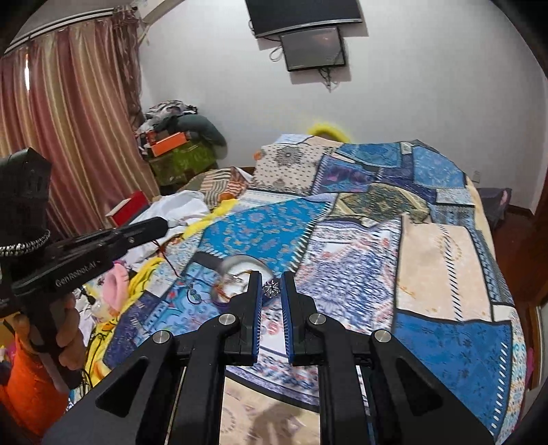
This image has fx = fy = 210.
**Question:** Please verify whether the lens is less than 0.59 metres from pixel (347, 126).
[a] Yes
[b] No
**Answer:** b

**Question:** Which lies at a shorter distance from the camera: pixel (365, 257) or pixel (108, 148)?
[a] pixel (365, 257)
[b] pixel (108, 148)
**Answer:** a

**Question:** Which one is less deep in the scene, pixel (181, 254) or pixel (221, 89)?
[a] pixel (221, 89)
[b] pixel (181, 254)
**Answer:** b

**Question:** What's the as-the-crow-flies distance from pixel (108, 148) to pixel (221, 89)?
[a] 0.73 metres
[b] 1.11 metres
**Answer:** b

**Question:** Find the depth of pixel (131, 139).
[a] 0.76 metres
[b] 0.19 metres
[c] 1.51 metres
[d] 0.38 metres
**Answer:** c

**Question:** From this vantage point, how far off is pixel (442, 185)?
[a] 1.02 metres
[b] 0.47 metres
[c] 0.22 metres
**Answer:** b

